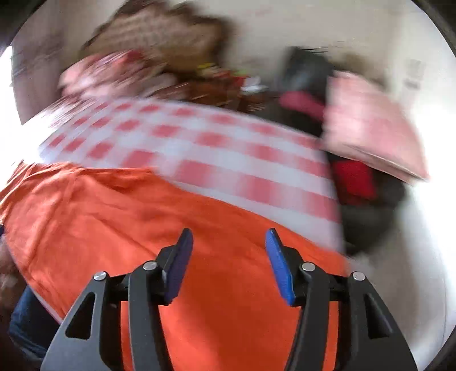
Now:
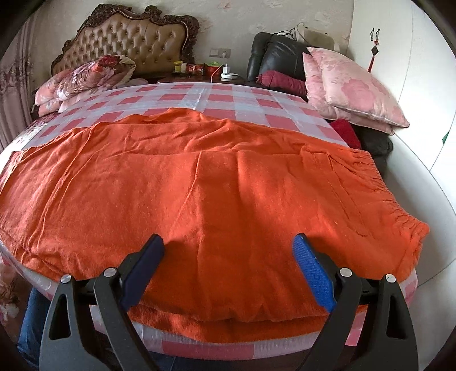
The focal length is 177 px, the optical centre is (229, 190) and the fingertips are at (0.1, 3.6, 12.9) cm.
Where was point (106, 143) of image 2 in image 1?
[85, 198]
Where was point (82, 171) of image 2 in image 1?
[66, 222]
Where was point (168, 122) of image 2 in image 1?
[133, 191]
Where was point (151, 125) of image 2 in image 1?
[118, 192]
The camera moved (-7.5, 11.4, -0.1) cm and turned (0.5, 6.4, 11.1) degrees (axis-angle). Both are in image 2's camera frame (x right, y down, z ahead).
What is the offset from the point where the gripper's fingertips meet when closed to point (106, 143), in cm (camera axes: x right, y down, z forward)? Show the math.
Match in image 1: (85, 198)
Lens distortion: too large to triangulate
Depth by eye ≈ 17.3 cm
Right of the camera ≈ -15.0 cm
Down from the camera ≈ -5.7 cm
Offset = (right, down, depth) - fingertips = (-15.0, -5.7, 17.3) - (0.1, 3.6, 12.9) = (-15.1, -9.3, 4.4) cm
If I closed now, would that point be between the fingertips? no
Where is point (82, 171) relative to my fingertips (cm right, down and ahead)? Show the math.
Match in image 1: (66, 222)
Lens distortion: too large to triangulate
Depth by eye ≈ 13.9 cm
Right of the camera ≈ -15.6 cm
Down from the camera ≈ -2.0 cm
Offset = (right, down, depth) - fingertips = (-15.6, -2.0, 13.9) - (0.1, 3.6, 12.9) = (-15.7, -5.6, 1.0) cm
If I closed now, would that point be between the fingertips? no
